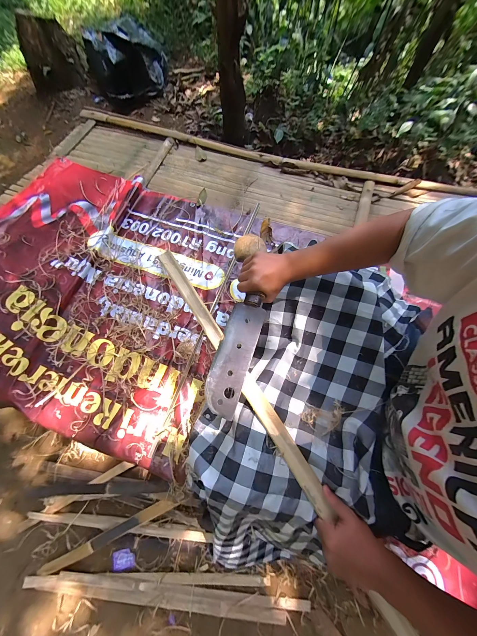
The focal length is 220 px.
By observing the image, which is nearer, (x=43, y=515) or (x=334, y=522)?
(x=334, y=522)

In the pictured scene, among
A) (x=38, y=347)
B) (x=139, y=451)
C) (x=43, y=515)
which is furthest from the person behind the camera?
(x=43, y=515)

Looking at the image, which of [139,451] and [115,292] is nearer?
[139,451]

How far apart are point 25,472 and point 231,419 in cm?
113.5

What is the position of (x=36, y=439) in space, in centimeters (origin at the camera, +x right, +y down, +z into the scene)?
(-88.0, 53.4, 96.5)

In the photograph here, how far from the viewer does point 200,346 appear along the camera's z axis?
656 mm

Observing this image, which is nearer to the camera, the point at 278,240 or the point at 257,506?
the point at 257,506

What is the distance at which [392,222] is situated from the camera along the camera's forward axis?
0.357 metres

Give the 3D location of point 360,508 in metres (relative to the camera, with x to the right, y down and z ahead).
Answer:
(0.205, 0.320, 0.364)

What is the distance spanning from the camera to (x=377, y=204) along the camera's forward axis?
0.821 meters

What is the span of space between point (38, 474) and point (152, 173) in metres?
1.332

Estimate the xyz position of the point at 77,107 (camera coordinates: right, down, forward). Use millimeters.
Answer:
(-1392, -1815, 1941)

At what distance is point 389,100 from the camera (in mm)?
1800

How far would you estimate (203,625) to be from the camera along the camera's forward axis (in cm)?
75.9

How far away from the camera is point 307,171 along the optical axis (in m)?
0.890

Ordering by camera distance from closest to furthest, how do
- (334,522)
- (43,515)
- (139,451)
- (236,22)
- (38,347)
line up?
(334,522), (139,451), (38,347), (43,515), (236,22)

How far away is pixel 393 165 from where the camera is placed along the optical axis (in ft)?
4.651

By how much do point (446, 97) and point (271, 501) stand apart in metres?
2.627

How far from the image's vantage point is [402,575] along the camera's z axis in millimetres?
309

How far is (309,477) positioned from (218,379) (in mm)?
234

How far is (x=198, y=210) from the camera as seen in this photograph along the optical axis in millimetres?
850

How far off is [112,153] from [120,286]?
70.4 cm

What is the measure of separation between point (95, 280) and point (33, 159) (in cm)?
187.3
